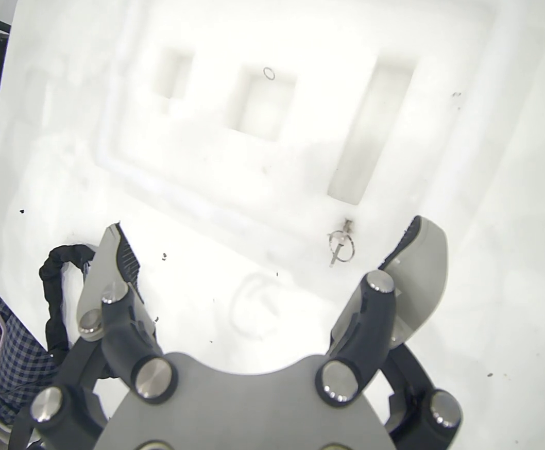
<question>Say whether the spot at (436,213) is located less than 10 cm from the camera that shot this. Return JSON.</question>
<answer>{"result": false}</answer>
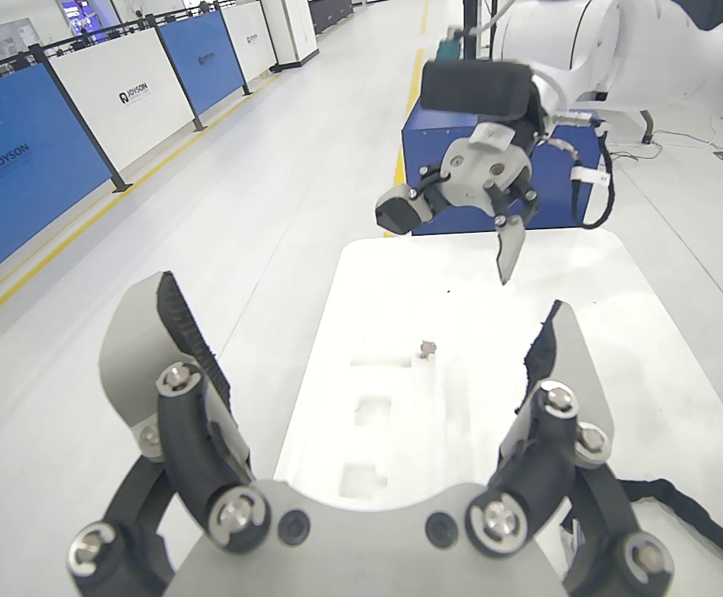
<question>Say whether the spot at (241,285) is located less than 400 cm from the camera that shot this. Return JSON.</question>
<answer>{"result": true}</answer>
